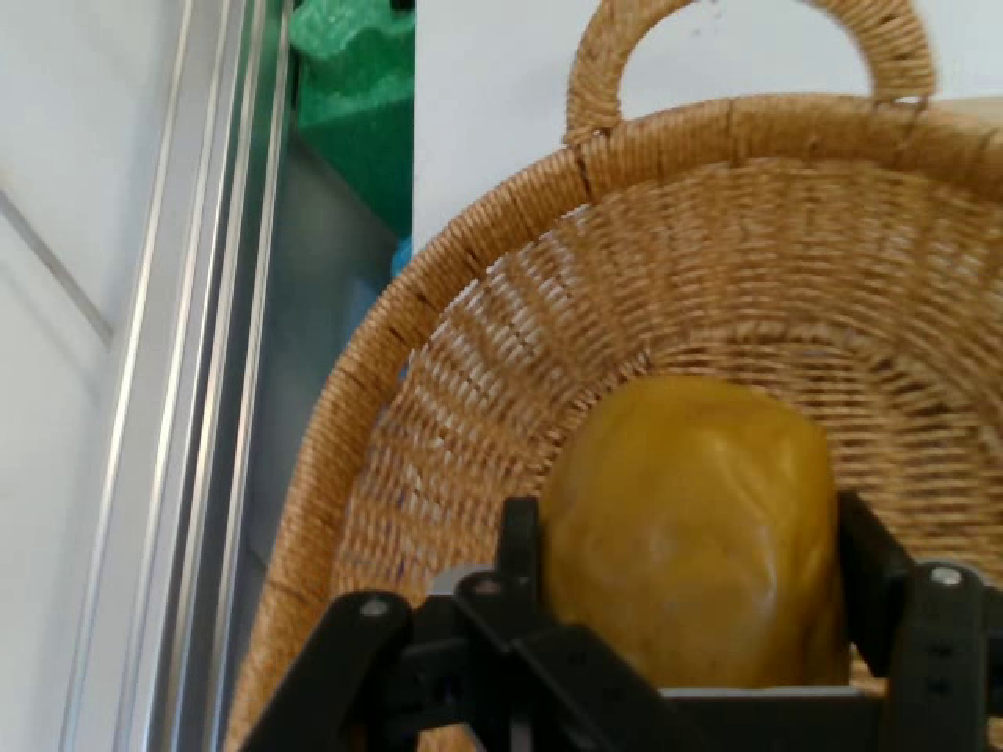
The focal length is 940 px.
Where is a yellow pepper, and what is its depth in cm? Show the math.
Pixel: (687, 502)
Opposite edges: (543, 540), (836, 525)
Apparent size = sqrt((836 - 543)**2 + (540 - 525)**2) = 293 px
Actual size ~ 4.9 cm
Distance from the camera = focal length * actual size / apparent size = 940 * 4.9 / 293 = 15.7 cm
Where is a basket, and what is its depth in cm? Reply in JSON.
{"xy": [800, 246], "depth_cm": 32.3}
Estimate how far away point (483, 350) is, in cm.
33.8
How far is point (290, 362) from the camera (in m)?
0.621
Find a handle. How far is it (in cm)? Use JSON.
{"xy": [886, 27], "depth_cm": 25.7}
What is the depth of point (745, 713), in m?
0.107
